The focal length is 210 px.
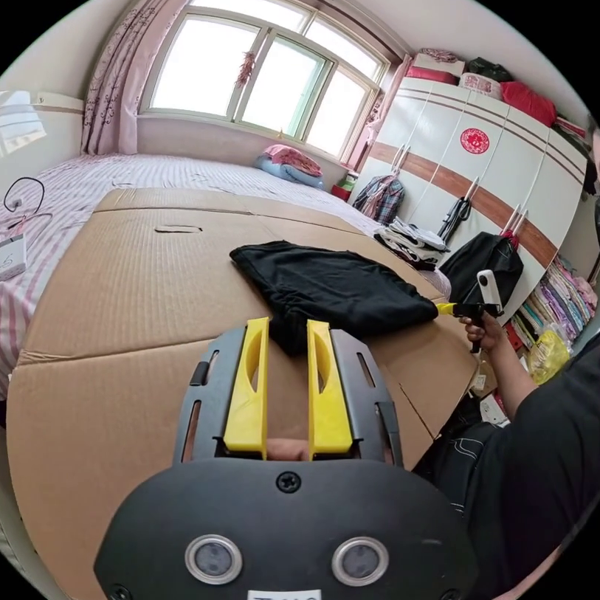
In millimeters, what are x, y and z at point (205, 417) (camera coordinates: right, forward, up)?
(-34, 63, -42)

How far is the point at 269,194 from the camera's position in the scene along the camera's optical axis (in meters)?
1.207

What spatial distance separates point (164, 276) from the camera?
0.294m

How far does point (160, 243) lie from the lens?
366mm

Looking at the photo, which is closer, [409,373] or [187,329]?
[187,329]

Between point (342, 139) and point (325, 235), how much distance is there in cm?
323.3

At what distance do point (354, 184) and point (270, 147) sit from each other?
4.622 ft

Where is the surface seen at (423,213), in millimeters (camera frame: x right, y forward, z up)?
(1440, 2087, 1016)

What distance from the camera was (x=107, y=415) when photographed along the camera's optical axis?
118 millimetres

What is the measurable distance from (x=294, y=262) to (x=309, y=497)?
1.445ft

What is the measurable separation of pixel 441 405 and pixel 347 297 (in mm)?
283

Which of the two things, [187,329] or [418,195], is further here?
[418,195]

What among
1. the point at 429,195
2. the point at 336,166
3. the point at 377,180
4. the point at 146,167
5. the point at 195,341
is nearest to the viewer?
the point at 195,341

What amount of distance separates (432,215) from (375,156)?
1.224m

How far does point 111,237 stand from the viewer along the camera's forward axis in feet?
1.058

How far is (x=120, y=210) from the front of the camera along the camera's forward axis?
1.399 feet

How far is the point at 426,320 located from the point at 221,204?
75.9 cm

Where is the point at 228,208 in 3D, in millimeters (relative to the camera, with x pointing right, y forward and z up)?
(-241, 660, 322)

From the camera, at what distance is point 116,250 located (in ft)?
0.974

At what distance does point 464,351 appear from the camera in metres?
0.511

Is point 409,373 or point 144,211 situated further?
point 144,211

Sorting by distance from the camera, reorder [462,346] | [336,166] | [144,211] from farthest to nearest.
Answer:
[336,166]
[462,346]
[144,211]

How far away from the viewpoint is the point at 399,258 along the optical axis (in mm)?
987
